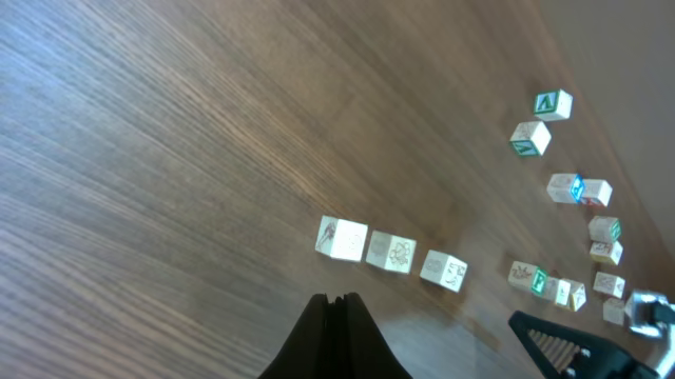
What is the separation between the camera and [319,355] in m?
0.065

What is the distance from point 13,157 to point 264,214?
0.496 feet

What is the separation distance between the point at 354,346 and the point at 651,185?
0.754 metres

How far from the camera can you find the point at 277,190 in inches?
10.68

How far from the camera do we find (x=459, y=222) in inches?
14.88

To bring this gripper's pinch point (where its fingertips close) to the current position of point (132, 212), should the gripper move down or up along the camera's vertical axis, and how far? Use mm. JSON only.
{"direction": "up", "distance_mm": 20}

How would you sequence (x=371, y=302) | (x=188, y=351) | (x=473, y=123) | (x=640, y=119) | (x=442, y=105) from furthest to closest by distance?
(x=640, y=119), (x=473, y=123), (x=442, y=105), (x=371, y=302), (x=188, y=351)

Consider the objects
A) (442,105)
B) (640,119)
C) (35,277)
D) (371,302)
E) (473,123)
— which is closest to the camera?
(35,277)

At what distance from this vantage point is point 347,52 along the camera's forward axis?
0.972ft

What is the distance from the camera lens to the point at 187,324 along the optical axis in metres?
0.243

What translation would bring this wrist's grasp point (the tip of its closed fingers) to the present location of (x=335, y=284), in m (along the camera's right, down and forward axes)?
(-0.002, 0.050, 0.207)

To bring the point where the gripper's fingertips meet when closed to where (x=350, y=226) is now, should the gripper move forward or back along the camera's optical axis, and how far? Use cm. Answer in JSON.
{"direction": "forward", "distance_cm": 17.6}

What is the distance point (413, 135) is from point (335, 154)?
9.1 cm

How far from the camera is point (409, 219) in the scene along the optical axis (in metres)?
0.341

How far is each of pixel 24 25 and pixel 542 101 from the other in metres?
0.497

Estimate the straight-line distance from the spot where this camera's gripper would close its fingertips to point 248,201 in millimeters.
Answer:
180

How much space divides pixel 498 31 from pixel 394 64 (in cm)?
16.6

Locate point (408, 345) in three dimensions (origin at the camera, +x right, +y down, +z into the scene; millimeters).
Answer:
(72, 160, 350)

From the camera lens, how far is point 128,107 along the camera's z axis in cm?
21.8

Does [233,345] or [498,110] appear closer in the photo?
[233,345]

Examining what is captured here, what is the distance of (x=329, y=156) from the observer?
0.960 ft

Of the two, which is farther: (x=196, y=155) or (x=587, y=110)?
(x=587, y=110)

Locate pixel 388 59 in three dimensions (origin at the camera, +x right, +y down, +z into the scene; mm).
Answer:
(46, -123, 319)

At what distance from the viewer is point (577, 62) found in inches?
18.43

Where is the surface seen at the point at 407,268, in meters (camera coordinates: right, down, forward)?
(0.061, 0.070, 0.303)

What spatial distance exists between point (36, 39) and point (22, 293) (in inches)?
5.78

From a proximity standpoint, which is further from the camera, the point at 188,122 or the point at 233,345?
the point at 233,345
